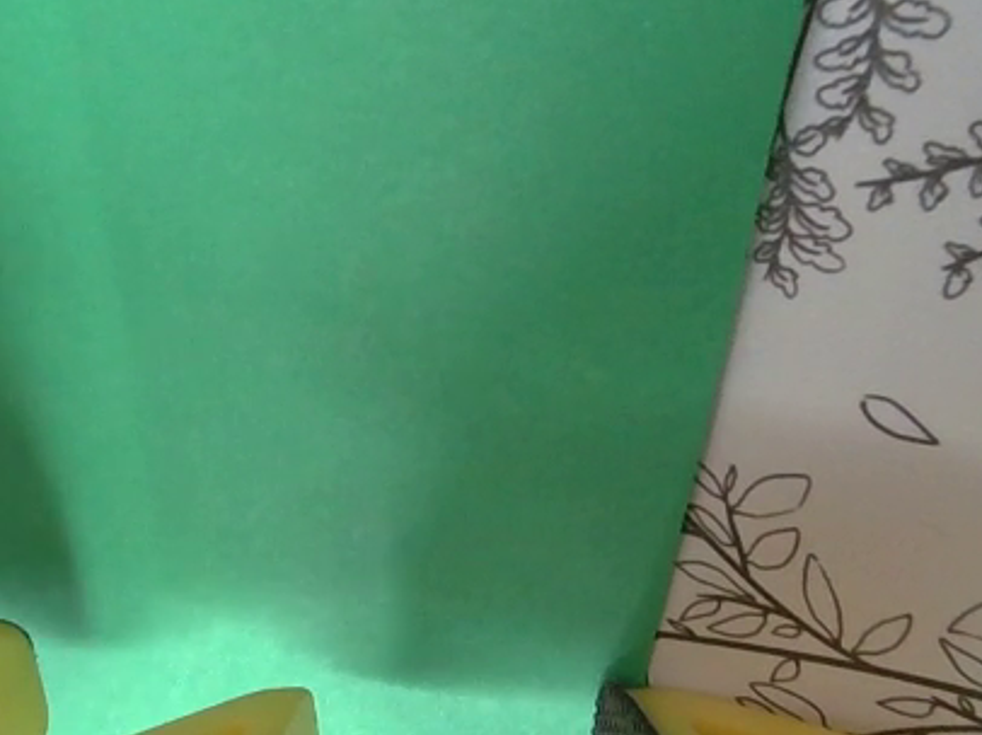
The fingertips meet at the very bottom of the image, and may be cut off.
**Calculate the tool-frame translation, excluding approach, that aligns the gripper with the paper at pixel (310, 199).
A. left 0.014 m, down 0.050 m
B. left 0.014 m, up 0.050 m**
B. left 0.014 m, up 0.050 m

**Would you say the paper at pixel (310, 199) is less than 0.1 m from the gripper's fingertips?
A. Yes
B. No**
A. Yes

